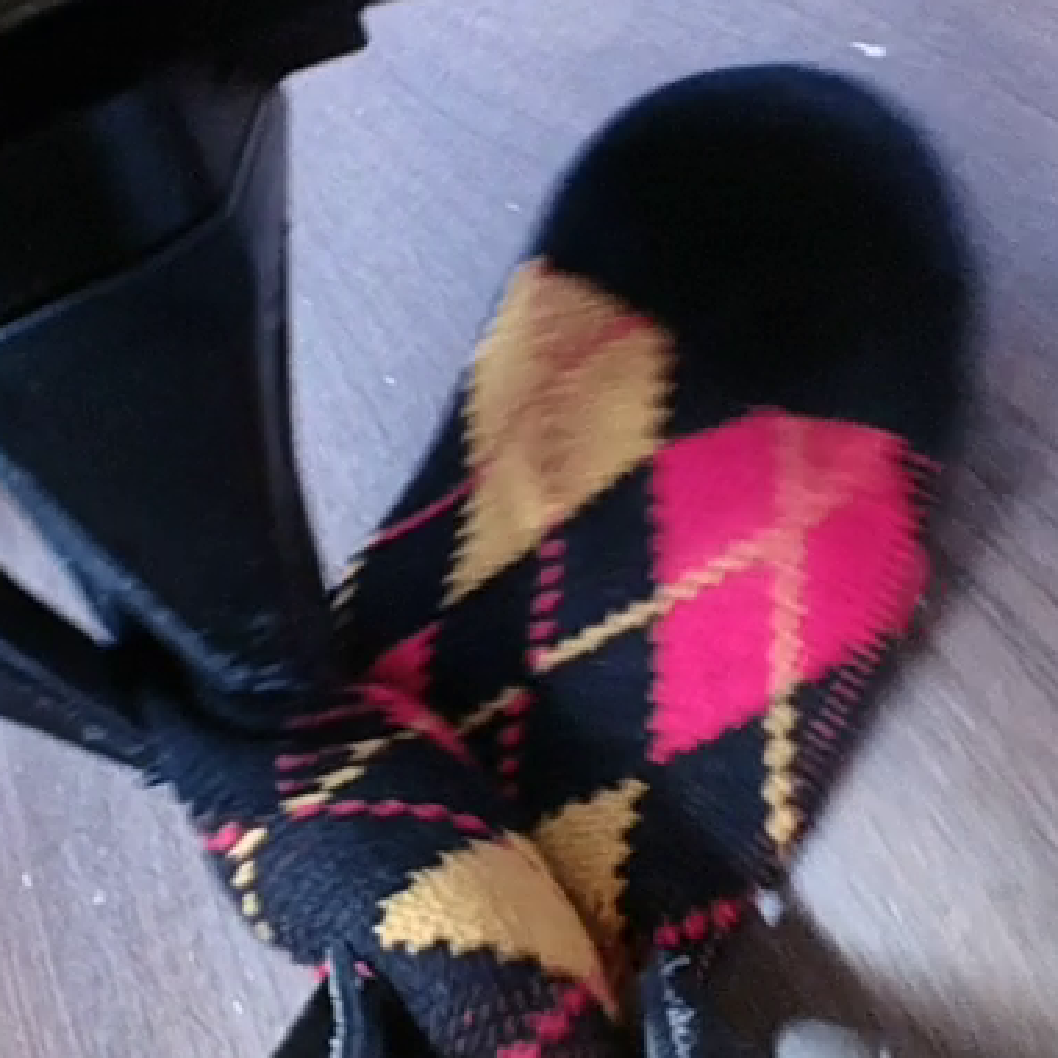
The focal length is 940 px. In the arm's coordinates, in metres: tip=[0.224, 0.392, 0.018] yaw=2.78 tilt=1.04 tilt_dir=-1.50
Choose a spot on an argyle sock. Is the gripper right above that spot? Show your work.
Argyle sock: pixel (623, 617)
Going straight down, the gripper lands at: (526, 992)
Error right in the image ≈ 0.013 m
Error up in the image ≈ 0.042 m
Image right, in the arm's axes = (cos(yaw), sin(yaw)) = (cos(2.78), sin(2.78)) = (-0.935, 0.354)
Image up, in the arm's axes = (-sin(yaw), cos(yaw)) = (-0.354, -0.935)
Move = error right × image right + error up × image up = 0.013 × (-0.935, 0.354) + 0.042 × (-0.354, -0.935) = (-0.027, -0.035) m
Target = tip + move = (0.224, 0.392) + (-0.027, -0.035) = (0.197, 0.357) m
Length of the move = √((-0.027)² + (-0.035)²) = 0.044 m
Lined up (within 0.02 m)? 0.044 ≥ 0.02, so no
